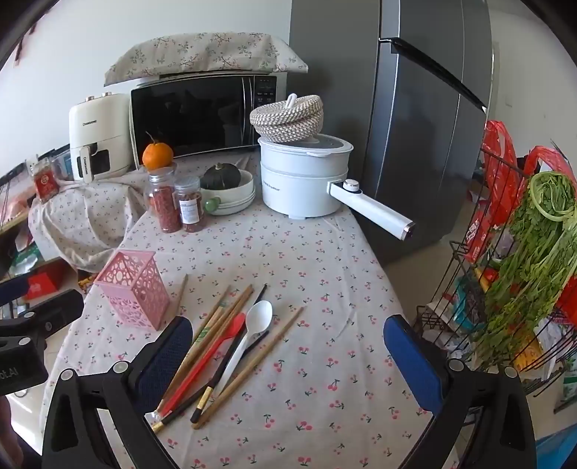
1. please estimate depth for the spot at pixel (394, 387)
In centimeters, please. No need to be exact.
22
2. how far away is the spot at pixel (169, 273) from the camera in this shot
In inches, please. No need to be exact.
15
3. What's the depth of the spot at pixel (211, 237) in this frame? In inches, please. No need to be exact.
19
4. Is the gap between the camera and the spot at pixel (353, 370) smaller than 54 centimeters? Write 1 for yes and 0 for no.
1
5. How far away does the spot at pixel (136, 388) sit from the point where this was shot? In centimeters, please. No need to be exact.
5
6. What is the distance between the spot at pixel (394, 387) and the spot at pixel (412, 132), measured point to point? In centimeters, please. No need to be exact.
64
